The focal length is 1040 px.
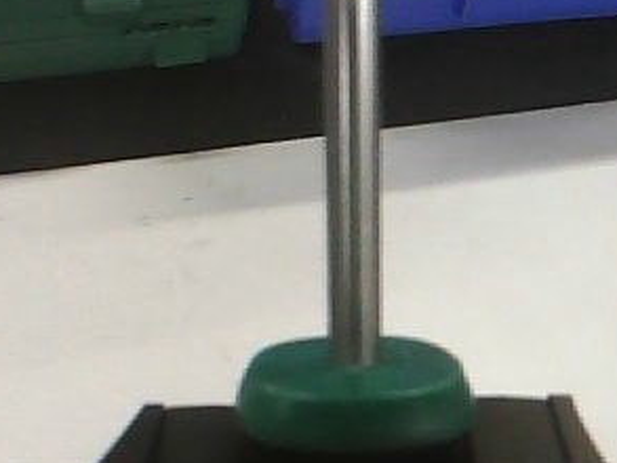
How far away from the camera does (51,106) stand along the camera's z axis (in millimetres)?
680

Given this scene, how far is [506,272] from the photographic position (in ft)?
2.18

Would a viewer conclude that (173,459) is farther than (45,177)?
No

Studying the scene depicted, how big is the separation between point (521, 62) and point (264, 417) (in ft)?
2.35

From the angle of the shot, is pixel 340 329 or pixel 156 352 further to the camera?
pixel 156 352

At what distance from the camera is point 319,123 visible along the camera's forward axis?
715 millimetres

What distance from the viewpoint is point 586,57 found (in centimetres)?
80.2

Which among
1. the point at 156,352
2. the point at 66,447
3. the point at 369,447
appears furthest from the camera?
the point at 156,352

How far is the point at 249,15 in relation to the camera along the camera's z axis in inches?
29.38

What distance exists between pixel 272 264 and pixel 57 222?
134 millimetres

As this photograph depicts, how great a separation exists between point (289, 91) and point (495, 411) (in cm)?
62.8

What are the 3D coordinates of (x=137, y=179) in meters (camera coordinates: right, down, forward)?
(-0.110, -0.034, 0.683)

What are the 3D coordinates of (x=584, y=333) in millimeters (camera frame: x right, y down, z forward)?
(170, 63, 636)

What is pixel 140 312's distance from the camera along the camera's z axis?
0.61 m

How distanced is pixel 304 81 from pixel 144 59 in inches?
4.45

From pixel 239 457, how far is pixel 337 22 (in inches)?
1.82

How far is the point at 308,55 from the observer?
2.413 ft

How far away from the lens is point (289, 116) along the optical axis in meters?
0.72

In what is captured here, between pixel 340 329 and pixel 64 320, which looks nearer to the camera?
pixel 340 329

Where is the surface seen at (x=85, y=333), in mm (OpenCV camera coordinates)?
(-125, 57, 593)

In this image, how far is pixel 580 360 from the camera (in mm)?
620

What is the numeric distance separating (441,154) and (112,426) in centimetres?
31.2

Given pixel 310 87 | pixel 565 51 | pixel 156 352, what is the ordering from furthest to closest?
pixel 565 51 > pixel 310 87 > pixel 156 352
